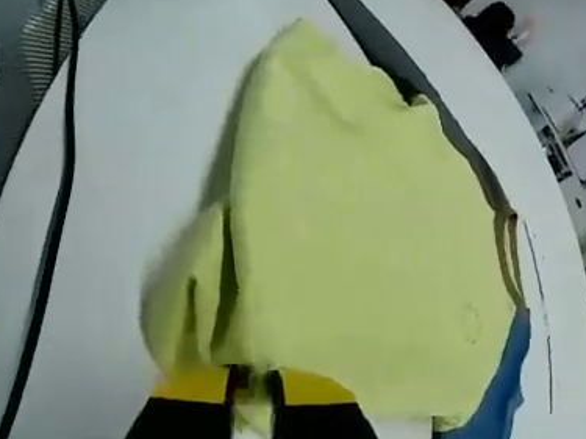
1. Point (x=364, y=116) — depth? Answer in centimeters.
about 24.1 centimetres
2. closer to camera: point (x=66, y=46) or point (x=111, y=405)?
point (x=111, y=405)
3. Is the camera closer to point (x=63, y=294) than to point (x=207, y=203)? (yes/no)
yes
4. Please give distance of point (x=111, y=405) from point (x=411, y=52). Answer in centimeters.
about 52.2 centimetres
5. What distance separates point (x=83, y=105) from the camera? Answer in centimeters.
about 13.5 centimetres
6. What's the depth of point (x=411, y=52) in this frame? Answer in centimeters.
about 42.7 centimetres
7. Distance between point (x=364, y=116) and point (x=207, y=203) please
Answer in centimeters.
about 14.9 centimetres
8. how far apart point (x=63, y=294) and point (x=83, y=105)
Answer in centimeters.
about 9.6 centimetres
